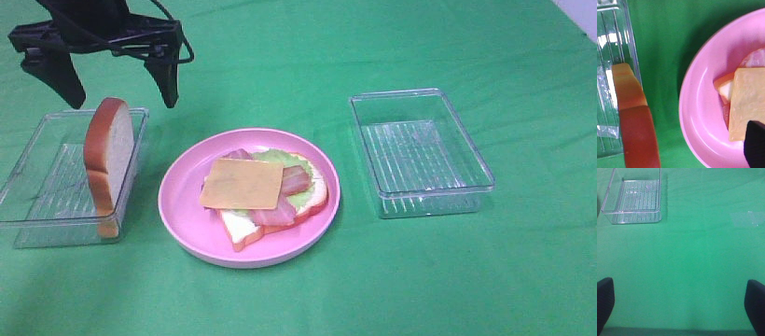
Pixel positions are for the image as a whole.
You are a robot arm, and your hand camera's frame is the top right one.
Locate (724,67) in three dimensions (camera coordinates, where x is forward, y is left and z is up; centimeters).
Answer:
(24.9, -4.9, 1.9)

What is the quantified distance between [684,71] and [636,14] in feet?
0.27

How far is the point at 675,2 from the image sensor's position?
22.6 centimetres

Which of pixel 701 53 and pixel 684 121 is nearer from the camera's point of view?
pixel 701 53

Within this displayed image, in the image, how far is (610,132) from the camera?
0.25 metres

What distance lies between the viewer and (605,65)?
22.9cm

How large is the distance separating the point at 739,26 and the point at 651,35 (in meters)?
0.09

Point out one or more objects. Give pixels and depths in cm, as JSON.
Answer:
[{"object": "cheese", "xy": [763, 105], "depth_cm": 23.7}]

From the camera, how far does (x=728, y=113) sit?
235 millimetres

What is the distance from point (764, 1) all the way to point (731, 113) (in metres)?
0.13

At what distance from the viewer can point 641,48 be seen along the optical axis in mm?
231

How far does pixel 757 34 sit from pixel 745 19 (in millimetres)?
37

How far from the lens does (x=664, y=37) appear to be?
233 millimetres

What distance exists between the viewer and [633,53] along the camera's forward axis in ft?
0.76

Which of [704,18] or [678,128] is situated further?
[678,128]

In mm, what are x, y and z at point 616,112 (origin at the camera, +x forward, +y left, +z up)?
(245, 75, -34)

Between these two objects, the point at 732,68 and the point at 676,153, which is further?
the point at 676,153

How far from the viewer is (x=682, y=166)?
0.931 ft
